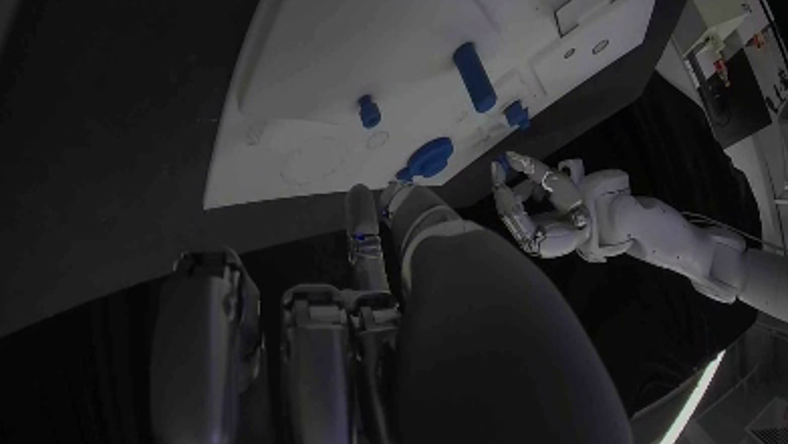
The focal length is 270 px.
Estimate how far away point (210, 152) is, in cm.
15.0
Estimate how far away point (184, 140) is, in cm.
12.6
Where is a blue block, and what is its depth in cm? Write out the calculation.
Location: (478, 87)
Edge pixels: (461, 47), (489, 110)
Apparent size = √((489 - 461)² + (110 - 47)²) = 69 px
True size ≈ 4.0 cm
Depth = focal length × true size / apparent size = 270 × 4.0 / 69 = 15.7 cm
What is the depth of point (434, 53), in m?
0.153
